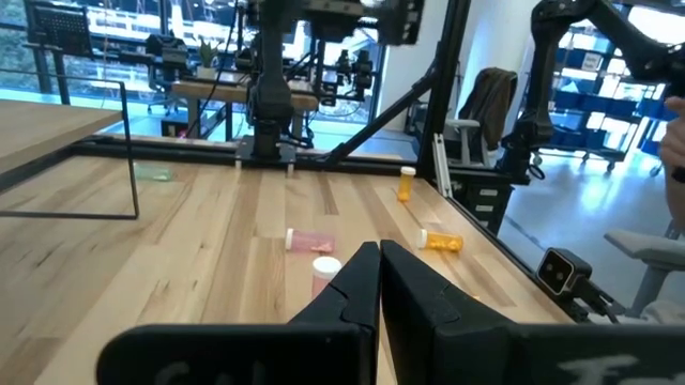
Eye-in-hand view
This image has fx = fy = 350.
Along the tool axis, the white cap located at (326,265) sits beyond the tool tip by 18.3 centimetres.
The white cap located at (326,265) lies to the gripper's left.
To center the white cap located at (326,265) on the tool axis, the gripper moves 2.8 centimetres to the left and 11.5 centimetres down.
